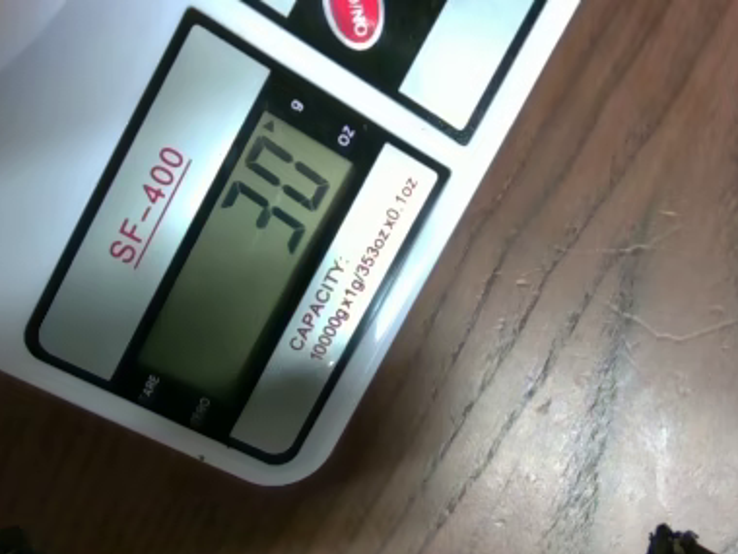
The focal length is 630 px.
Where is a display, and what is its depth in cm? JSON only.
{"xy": [261, 232], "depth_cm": 12.0}
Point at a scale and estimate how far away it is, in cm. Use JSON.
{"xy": [158, 224], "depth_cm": 11.6}
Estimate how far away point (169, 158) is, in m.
0.11
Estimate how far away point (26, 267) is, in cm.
11.3
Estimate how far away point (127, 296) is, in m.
0.12
